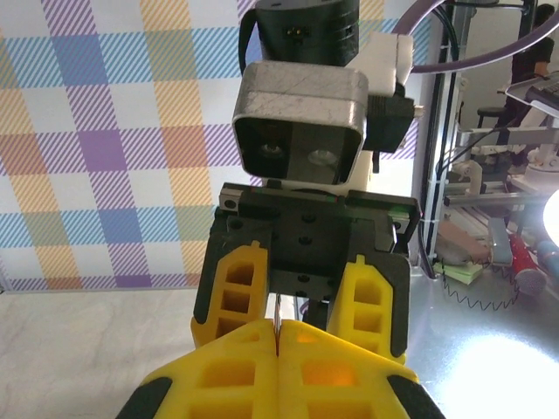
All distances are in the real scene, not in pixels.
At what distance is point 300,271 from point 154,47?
0.621 meters

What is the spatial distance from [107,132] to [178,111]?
158 millimetres

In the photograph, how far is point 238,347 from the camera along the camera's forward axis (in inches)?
2.97

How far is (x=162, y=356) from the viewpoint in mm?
578

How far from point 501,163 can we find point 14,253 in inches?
56.56

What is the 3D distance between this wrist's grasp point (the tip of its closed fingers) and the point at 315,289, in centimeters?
9.2

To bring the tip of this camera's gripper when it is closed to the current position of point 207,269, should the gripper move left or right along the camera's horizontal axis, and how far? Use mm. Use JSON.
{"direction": "left", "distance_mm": 29}

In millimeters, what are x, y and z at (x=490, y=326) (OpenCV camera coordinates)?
(384, 207, 603)

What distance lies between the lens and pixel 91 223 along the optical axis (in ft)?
2.581

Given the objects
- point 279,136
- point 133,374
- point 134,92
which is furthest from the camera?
point 134,92

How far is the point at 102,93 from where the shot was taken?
0.675 metres

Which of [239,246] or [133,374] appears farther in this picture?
[133,374]

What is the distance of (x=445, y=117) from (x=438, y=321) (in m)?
0.384

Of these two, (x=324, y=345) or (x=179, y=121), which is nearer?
(x=324, y=345)

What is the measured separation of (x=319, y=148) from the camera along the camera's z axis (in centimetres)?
12.1

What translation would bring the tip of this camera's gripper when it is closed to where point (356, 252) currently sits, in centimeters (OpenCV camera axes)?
(3.4, -1.7, 5.2)

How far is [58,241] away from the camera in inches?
31.70

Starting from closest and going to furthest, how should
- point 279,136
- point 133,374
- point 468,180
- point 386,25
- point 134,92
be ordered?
1. point 279,136
2. point 133,374
3. point 386,25
4. point 134,92
5. point 468,180

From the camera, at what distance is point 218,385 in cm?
7.3

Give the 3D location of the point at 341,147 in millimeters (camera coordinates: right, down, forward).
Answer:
(23, -22, 118)

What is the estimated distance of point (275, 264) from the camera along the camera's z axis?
0.590 ft

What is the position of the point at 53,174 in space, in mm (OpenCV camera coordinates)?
(-481, -80, 741)

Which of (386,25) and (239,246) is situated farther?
(386,25)

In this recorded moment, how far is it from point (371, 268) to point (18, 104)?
2.660ft

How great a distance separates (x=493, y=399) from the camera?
1.574 ft

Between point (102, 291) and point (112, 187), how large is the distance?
0.760 feet

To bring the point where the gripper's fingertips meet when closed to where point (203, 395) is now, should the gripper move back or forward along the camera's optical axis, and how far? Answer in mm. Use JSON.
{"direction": "back", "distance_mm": 33}
